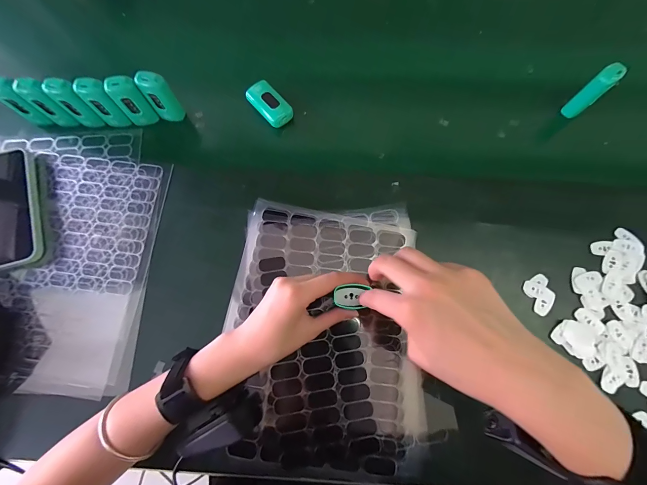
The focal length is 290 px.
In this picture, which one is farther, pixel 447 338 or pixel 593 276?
pixel 593 276

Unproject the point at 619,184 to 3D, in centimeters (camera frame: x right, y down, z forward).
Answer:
(37.0, -7.3, 36.8)

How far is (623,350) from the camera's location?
323 mm

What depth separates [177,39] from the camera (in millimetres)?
859

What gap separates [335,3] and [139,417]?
61.0 cm

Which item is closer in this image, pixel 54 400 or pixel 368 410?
pixel 368 410

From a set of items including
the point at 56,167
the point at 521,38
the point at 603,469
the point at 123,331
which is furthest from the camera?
the point at 521,38

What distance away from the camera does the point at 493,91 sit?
1.547 ft

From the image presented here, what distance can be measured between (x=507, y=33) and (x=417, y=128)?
0.577 feet

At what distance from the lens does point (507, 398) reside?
0.181 m

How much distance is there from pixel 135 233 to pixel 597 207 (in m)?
0.567

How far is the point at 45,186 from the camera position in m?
0.377

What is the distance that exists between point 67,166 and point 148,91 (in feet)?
0.480

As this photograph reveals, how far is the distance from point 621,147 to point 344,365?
1.503ft

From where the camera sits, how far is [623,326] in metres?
0.329

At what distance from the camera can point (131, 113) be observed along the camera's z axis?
0.388 m

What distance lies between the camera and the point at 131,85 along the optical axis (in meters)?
0.357

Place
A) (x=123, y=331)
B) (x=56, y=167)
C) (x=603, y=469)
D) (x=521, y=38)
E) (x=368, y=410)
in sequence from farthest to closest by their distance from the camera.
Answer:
(x=521, y=38) > (x=56, y=167) > (x=123, y=331) > (x=368, y=410) > (x=603, y=469)

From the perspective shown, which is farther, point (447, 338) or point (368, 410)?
point (368, 410)

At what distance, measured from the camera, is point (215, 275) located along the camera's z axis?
41.1 cm

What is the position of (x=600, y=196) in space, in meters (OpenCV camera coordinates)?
(0.339, -0.057, 0.362)

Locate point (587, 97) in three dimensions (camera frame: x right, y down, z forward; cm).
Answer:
(34.3, -18.9, 38.4)

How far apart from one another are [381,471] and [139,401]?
9.64 inches
